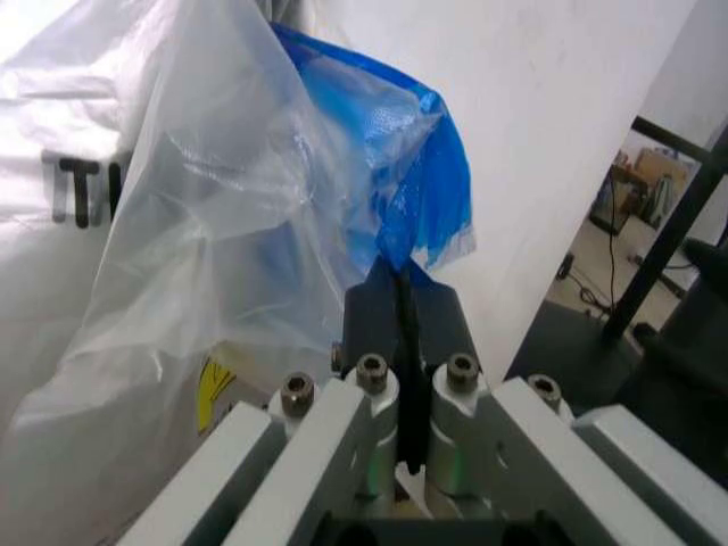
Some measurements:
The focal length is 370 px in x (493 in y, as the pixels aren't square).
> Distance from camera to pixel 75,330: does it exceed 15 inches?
no
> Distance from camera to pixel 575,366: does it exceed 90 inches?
no
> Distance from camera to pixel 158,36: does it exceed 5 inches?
yes
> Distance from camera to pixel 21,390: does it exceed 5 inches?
yes
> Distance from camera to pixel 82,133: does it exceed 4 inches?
yes
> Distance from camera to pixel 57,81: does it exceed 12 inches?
no
